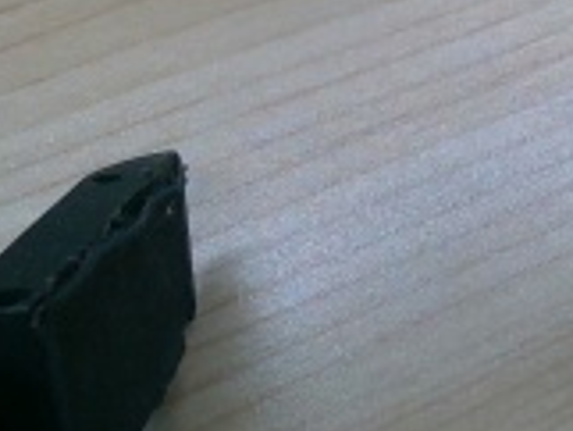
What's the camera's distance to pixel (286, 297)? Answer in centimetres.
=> 10.8 cm.
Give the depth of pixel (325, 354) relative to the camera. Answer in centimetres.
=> 10.4 cm.
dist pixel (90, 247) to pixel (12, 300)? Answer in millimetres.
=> 9 mm.
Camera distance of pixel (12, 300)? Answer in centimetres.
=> 6.9 cm.
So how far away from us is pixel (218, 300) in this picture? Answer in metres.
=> 0.109 m.
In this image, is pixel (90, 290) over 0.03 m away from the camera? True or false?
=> True.
